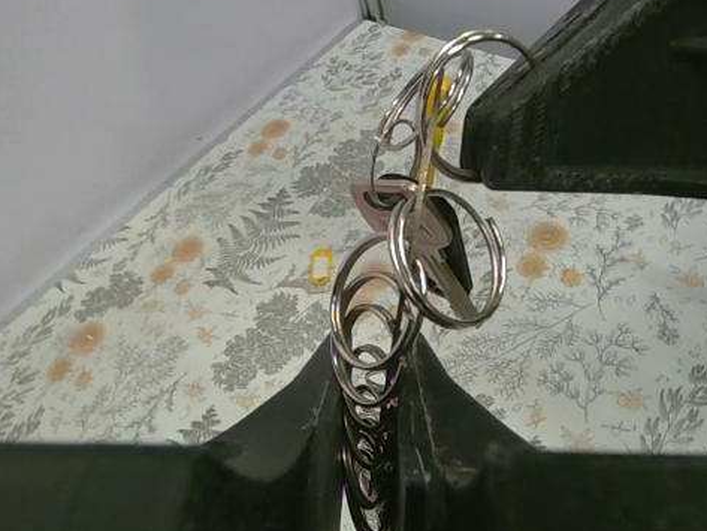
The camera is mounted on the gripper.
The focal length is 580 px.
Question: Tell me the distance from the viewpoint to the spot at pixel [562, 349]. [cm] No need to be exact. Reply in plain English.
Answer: I'd say 51 centimetres.

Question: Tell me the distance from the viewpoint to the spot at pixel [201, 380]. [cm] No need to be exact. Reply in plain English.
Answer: I'd say 58 centimetres.

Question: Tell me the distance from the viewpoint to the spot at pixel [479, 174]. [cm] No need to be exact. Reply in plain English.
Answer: I'd say 9 centimetres.

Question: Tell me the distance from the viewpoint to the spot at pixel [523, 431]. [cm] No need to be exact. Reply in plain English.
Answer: I'd say 47 centimetres.

